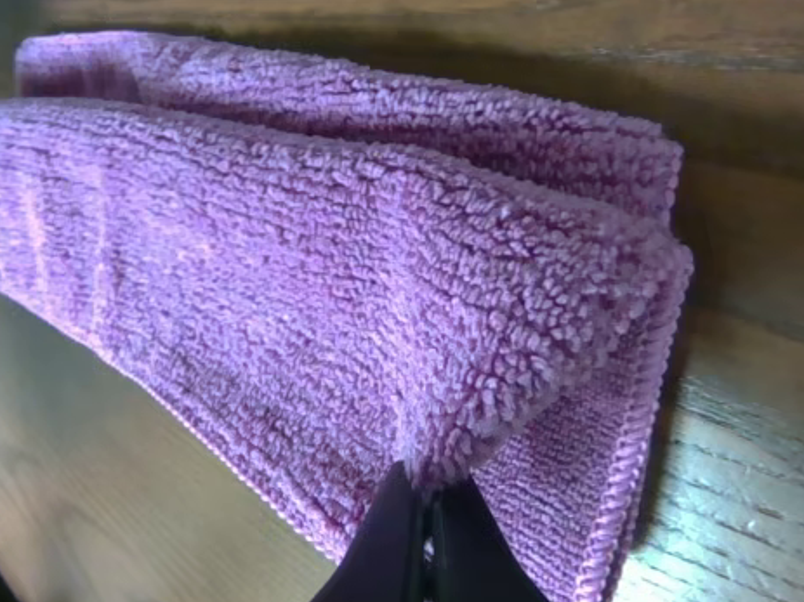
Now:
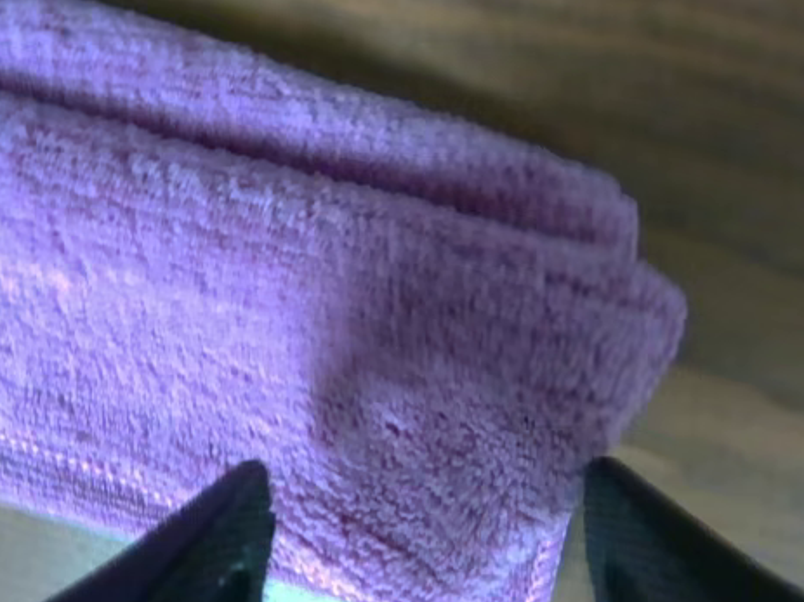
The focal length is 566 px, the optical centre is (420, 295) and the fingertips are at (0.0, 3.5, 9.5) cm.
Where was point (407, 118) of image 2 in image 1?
[444, 92]
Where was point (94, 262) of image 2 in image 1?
[222, 224]
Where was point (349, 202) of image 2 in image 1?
[382, 159]
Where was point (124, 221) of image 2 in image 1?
[240, 187]
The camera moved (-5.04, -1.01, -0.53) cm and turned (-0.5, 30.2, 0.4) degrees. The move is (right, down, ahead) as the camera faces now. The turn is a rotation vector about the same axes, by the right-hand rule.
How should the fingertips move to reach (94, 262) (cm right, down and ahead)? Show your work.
Same point in image 1: (222, 224)
Lens distortion: small
Without the rotation = (222, 224) rotated by (0.5, -30.2, -0.4) degrees = (-244, 189)
Parallax in x = -244 − 94 = -338 px
Pixels from centre = -244 − 420 = -664 px
Depth = (focal length × move right − pixels from centre × move ahead) / parallax = (566 × (-5.04) − (-664) × (-0.53)) / (-338) = (-2852.64 − 351.92) / (-338) = -3204.56 / (-338) = 9.5 cm
Right of the camera = (x − centre x) × depth / focal length = (94 − 420) × 9.5 / 566 = -5.5 cm
Down from the camera = (y − centre y) × depth / focal length = (262 − 295) × 9.5 / 566 = -0.6 cm
From the fingertips = (right, down, depth) − fingertips = (-5.5, -0.6, 9.5) − (0.0, 3.5, 9.5) = (-5.5, -4.1, 0.0) cm
Between the fingers? no
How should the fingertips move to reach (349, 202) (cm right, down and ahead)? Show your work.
Same point in image 1: (382, 159)
Lens distortion: small
Without the rotation = (382, 159) rotated by (0.5, -30.2, -0.4) degrees = (36, 127)
Parallax in x = 36 − 349 = -313 px
Pixels from centre = 36 − 420 = -384 px
Depth = (focal length × move right − pixels from centre × move ahead) / parallax = (566 × (-5.04) − (-384) × (-0.53)) / (-313) = (-2852.64 − 203.52) / (-313) = -3056.16 / (-313) = 9.8 cm
Right of the camera = (x − centre x) × depth / focal length = (349 − 420) × 9.8 / 566 = -1.2 cm
Down from the camera = (y − centre y) × depth / focal length = (202 − 295) × 9.8 / 566 = -1.6 cm
From the fingertips = (right, down, depth) − fingertips = (-1.2, -1.6, 9.8) − (0.0, 3.5, 9.5) = (-1.2, -5.1, 0.3) cm
Between the fingers? no
